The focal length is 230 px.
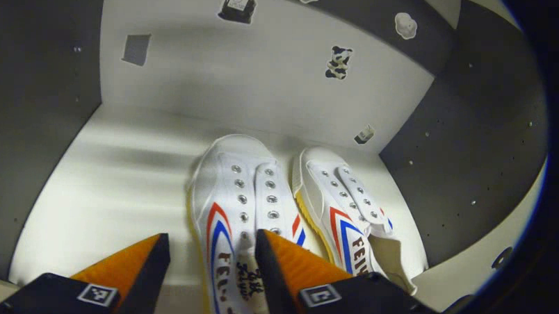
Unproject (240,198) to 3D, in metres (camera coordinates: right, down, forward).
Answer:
(-0.029, 0.037, 0.169)

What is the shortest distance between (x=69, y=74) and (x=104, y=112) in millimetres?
94

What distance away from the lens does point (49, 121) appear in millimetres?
109

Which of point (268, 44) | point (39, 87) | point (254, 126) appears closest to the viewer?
point (39, 87)

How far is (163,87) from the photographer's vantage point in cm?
22.6

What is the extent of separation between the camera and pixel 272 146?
294mm

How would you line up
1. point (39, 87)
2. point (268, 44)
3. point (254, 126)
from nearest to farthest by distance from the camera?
1. point (39, 87)
2. point (268, 44)
3. point (254, 126)

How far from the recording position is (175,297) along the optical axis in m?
0.119

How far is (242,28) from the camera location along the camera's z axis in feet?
0.636

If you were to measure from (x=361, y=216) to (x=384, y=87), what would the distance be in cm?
21.8

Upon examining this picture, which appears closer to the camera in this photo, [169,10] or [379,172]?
[169,10]

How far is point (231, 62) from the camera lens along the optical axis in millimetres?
222

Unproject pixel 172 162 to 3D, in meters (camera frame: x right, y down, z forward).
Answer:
(-0.107, 0.008, 0.207)

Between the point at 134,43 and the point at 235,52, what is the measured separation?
0.114 meters

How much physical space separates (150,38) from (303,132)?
0.817 feet

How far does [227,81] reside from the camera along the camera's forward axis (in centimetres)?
24.0

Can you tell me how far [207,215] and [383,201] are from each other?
11.03 inches

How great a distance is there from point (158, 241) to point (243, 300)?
6.9 centimetres

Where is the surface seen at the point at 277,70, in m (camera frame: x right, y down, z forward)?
(0.003, -0.113, 0.243)

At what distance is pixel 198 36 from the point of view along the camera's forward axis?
188 mm

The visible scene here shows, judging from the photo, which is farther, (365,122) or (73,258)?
(365,122)

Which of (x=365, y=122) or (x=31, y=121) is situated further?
(x=365, y=122)

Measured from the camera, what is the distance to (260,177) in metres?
0.191
